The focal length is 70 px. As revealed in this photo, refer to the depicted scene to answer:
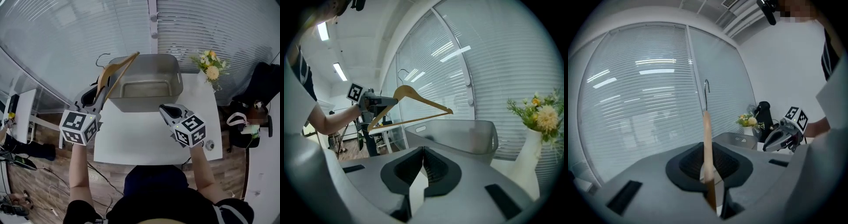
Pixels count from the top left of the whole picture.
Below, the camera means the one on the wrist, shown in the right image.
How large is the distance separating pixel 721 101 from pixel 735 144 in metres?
0.393

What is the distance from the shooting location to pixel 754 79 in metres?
1.051

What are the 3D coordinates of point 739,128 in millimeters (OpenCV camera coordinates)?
(380, 209, 734)

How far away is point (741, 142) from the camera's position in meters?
0.367

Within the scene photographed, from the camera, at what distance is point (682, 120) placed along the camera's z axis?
1.337ft

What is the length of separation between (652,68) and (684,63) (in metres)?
0.251

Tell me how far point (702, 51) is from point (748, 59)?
42.98 inches

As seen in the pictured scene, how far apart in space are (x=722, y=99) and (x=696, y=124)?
342 mm

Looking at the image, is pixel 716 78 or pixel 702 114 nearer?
pixel 702 114

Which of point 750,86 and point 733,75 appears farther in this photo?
point 750,86

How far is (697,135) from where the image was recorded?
17.55 inches

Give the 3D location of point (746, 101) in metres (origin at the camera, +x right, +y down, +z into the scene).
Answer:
(0.590, -0.141, 0.906)

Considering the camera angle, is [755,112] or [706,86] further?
[755,112]

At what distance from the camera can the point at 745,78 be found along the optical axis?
3.290 ft

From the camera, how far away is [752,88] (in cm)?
111.7

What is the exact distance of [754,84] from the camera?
1073mm

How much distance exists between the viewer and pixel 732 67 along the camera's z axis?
2.723ft
